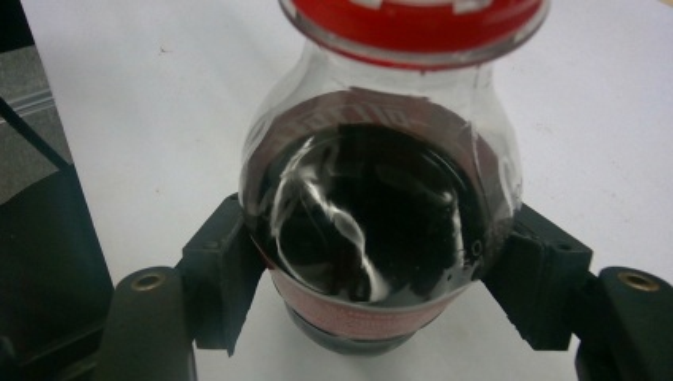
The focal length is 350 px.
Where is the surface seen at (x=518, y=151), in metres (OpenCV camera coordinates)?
(0.117, -0.025, 0.220)

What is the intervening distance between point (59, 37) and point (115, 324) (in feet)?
1.07

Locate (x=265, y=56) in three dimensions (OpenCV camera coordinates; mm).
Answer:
(-55, -104, 268)

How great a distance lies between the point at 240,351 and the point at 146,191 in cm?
11.1

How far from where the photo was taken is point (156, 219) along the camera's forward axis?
197mm

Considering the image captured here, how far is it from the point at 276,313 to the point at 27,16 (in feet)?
1.09

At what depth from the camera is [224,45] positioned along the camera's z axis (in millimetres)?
275

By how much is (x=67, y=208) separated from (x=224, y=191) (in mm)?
177

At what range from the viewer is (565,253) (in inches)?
2.72

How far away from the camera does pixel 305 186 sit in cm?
6.9

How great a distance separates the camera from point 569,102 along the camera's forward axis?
0.24m

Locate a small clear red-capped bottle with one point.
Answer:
[373, 230]

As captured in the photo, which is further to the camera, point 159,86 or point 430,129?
point 159,86

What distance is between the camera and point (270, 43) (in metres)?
0.28

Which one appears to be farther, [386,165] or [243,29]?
[243,29]

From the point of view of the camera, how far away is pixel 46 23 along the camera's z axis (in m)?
0.29

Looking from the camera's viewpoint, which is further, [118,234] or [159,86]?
[159,86]

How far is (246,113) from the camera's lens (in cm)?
23.8
